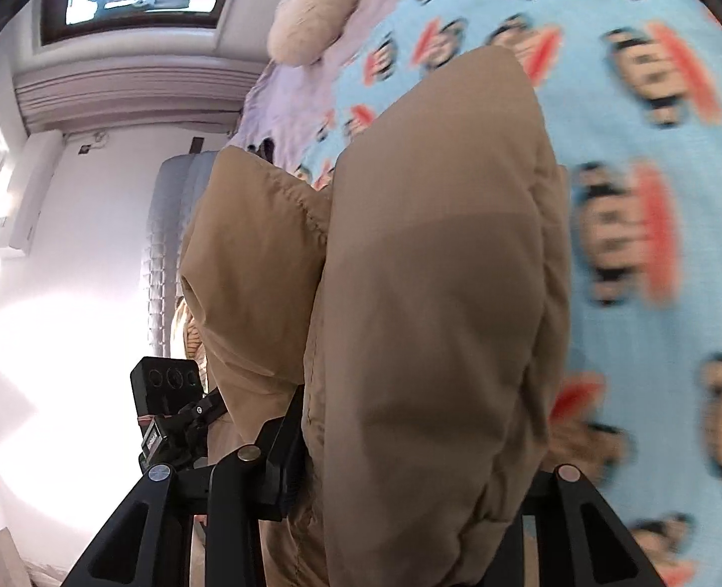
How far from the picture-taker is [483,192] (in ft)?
0.20

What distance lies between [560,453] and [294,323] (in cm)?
16.4

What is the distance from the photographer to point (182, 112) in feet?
5.30

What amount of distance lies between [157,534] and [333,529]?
47mm

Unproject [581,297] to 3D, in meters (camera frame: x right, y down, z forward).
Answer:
(0.122, -0.001, 0.139)

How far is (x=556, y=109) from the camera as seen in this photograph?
14.0cm

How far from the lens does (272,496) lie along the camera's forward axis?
6.7 centimetres

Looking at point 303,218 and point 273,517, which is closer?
point 273,517

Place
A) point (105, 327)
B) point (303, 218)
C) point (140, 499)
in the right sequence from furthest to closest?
point (105, 327) → point (303, 218) → point (140, 499)

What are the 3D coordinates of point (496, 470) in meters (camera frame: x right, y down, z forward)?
(0.031, 0.040, 0.057)

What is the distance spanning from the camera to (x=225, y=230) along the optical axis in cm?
10.8

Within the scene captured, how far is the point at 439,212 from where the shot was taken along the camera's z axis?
0.210 feet

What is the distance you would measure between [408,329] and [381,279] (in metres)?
0.01

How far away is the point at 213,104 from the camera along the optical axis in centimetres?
162.7

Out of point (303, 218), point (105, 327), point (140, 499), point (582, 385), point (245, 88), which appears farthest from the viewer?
point (245, 88)

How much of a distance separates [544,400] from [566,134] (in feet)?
0.55

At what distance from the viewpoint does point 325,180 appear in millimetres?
451

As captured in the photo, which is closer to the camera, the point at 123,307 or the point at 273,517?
the point at 273,517

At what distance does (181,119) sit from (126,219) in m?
0.83

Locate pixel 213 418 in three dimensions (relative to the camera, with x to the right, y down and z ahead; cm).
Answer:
(-9.2, 7.5, 16.5)

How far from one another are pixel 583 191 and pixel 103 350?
1918 millimetres

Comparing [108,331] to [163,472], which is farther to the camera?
[108,331]

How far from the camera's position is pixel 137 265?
4.738 feet
